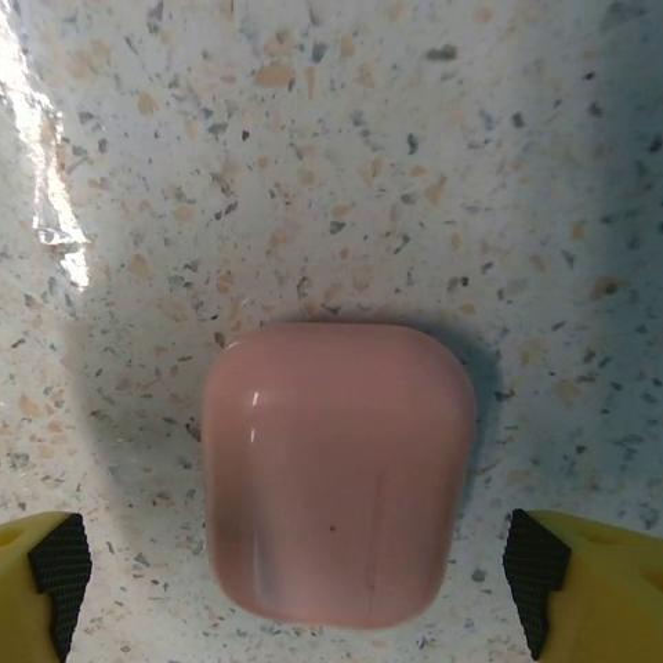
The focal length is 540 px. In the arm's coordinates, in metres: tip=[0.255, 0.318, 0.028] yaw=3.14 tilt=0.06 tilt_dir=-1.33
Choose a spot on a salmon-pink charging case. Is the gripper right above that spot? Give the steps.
Salmon-pink charging case: at (333, 470)
Spot straight below the gripper: (296, 537)
Error right in the image ≈ 0.006 m
Error up in the image ≈ 0.016 m
Image right, in the arm's axes = (cos(yaw), sin(yaw)) = (cos(3.14), sin(3.14)) = (-1.000, 0.002)
Image up, in the arm's axes = (-sin(yaw), cos(yaw)) = (-0.002, -1.000)
Move = error right · image right + error up · image up = 0.006 · (-1.000, 0.002) + 0.016 · (-0.002, -1.000) = (-0.006, -0.016) m
Target = tip + move = (0.255, 0.318) + (-0.006, -0.016) = (0.249, 0.302) m
Distance to move = √((-0.006)² + (-0.016)²) = 0.017 m
Lined up (within 0.02 m)? 0.017 < 0.02, so yes
